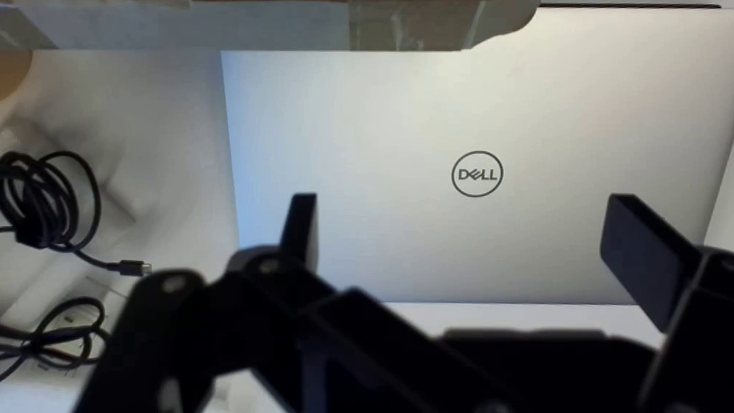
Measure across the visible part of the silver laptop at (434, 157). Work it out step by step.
Actual size ≈ 33.6 cm
Edges: (231, 157), (727, 157)
Apparent size = 727 − 231 = 496 px
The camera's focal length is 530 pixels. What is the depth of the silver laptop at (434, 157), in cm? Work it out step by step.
Depth = focal length × actual size / apparent size = 530 × 33.6 / 496 = 35.9 cm
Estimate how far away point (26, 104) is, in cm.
39.9
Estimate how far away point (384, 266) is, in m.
0.39
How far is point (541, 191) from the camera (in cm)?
36.9
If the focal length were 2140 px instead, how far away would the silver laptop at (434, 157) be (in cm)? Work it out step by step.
Depth = focal length × actual size / apparent size = 2140 × 33.6 / 496 = 145.0 cm
